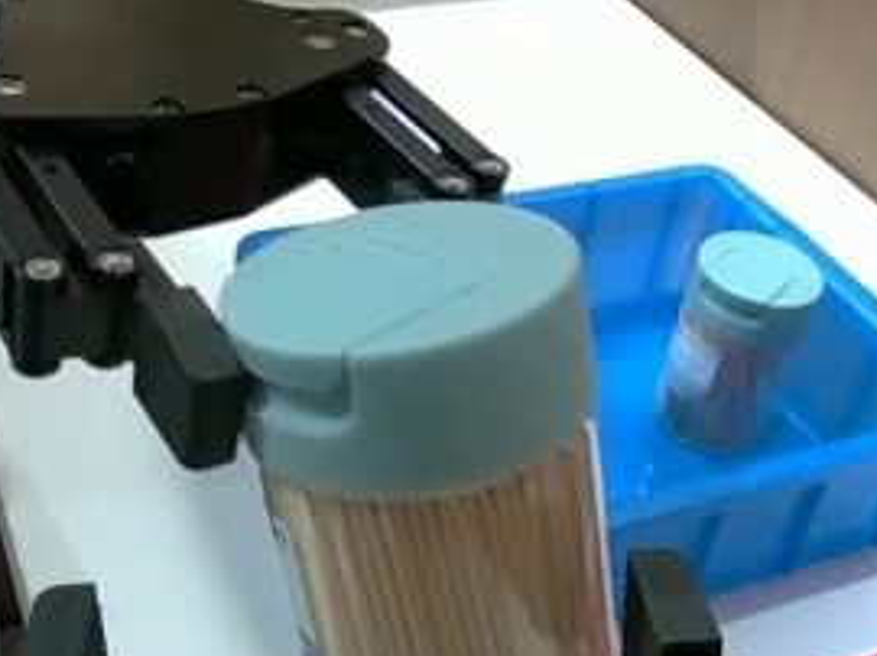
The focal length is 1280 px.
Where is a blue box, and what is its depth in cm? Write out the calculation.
Position in the image: (865, 401)
Endpoints: (709, 170), (819, 561)
Span in the image = √((819 − 709)² + (561 − 170)²) = 406 px
True span ≈ 17.7 cm
Distance = focal length × true span ÷ span in the image = 1280 × 17.7 ÷ 406 = 55.8 cm
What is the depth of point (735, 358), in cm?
49.9
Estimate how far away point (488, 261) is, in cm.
16.9
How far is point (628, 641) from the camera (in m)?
0.182
